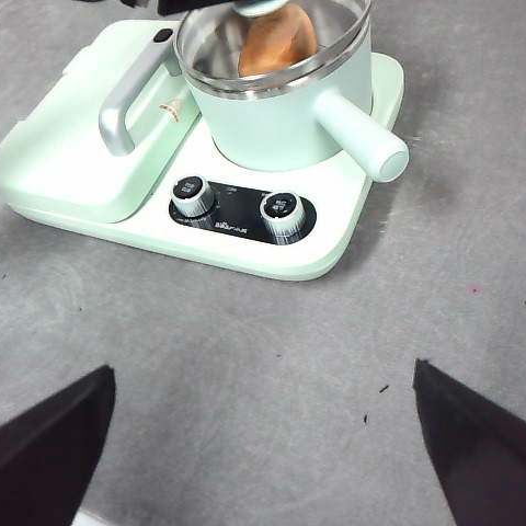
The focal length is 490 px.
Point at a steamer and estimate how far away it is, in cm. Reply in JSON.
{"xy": [283, 104], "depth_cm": 36.5}
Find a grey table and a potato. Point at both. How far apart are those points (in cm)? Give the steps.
Grey table: pixel (233, 362), depth ≈ 40.0 cm
Potato: pixel (277, 38), depth ≈ 38.6 cm
Gap in the image plane ≈ 25.7 cm
Depth gap = 40.0 − 38.6 = 1.4 cm
Total distance = √(gap in the image plane² + depth gap²) = √(25.7² + 1.4²) = 25.7 cm
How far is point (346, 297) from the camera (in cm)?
40.9
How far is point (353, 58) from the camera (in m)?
0.367
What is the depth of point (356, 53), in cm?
36.8
